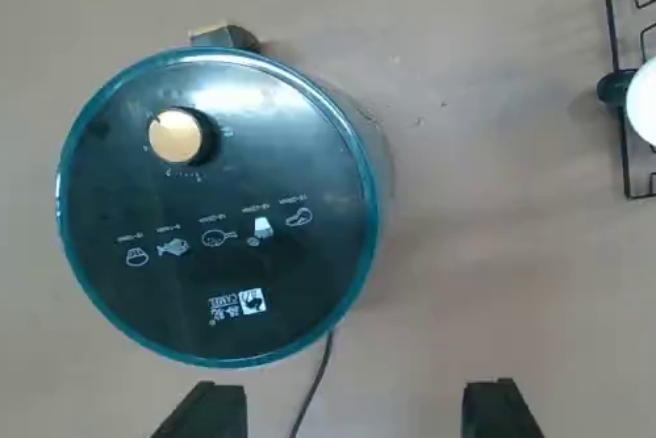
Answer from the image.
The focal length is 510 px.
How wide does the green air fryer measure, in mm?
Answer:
approx. 211 mm
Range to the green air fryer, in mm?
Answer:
approx. 330 mm
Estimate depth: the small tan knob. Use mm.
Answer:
approx. 297 mm
